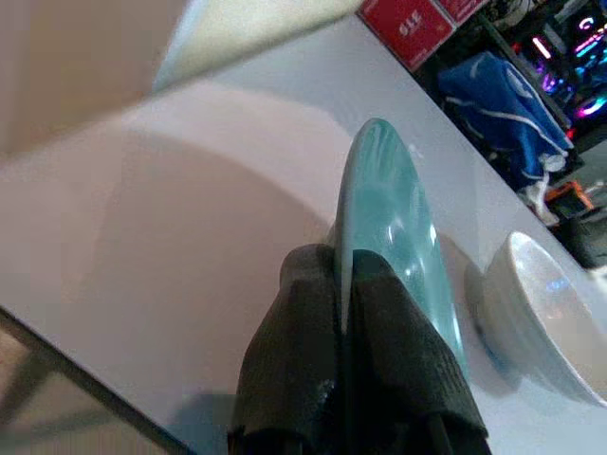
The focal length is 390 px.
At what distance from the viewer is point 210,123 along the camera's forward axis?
24.1 centimetres

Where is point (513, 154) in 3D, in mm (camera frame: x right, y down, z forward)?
(420, -145, 778)

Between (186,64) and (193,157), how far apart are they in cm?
7.5

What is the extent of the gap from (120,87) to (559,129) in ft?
2.681

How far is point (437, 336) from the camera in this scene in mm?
65

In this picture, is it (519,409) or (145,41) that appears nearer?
(145,41)

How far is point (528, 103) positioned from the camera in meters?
0.740

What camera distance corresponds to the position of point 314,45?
430 mm

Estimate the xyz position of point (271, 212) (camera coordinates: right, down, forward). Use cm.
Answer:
(-2.1, -0.8, 23.5)

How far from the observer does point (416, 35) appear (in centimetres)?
68.3

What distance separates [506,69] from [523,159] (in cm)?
17.8

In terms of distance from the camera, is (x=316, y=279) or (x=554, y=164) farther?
(x=554, y=164)

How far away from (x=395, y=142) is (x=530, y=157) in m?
0.721

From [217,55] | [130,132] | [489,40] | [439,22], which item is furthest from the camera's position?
[489,40]

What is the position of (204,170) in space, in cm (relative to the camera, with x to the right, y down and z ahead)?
(-5.7, -3.2, 21.6)

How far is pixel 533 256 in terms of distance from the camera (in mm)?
373

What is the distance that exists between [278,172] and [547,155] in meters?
0.730

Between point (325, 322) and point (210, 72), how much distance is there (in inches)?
9.97

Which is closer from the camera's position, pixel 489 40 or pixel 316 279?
pixel 316 279

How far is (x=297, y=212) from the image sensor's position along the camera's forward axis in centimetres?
25.1

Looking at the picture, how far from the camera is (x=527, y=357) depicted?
285mm

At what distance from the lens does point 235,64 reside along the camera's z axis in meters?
0.298

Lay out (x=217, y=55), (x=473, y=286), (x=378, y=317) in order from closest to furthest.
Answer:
(x=378, y=317) < (x=217, y=55) < (x=473, y=286)
